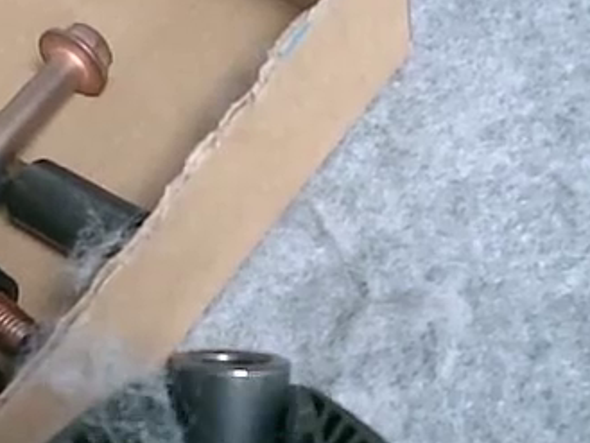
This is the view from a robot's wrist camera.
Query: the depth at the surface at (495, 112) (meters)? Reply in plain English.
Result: Measured from the camera, the surface at (495, 112) is 0.201 m away.
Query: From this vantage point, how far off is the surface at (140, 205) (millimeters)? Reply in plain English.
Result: The range from the camera to the surface at (140, 205) is 208 mm.
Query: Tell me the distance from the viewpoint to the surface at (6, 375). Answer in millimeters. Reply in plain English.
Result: Along the camera's viewing axis, the surface at (6, 375) is 191 mm out.
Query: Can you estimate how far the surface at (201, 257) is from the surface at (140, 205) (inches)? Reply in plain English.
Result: The surface at (140, 205) and the surface at (201, 257) sit about 1.6 in from each other.
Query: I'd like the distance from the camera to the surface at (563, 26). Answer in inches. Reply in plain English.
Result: The depth of the surface at (563, 26) is 8.2 in.
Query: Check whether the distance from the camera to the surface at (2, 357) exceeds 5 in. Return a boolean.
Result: True
